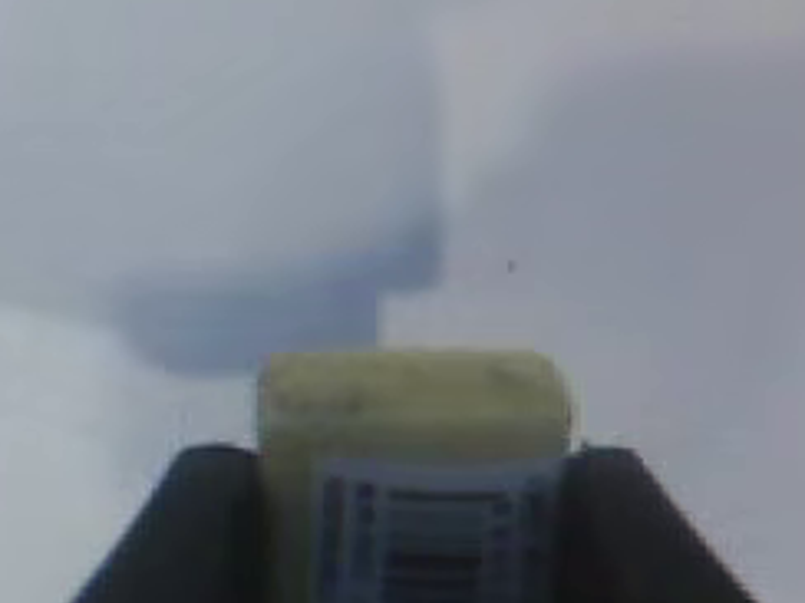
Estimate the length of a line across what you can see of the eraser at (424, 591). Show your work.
Actual size ≈ 1.9 cm
Endpoints: (272, 591), (552, 591)
Size in the image = 552 − 272 = 280 px
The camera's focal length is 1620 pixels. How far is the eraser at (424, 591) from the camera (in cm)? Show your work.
Distance from the camera = focal length × actual size / size in the image = 1620 × 1.9 / 280 = 11.0 cm
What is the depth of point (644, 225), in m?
0.159
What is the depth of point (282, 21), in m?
0.150
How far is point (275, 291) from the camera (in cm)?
15.5
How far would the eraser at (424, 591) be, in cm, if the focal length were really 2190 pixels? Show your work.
Distance from the camera = focal length × actual size / size in the image = 2190 × 1.9 / 280 = 14.9 cm
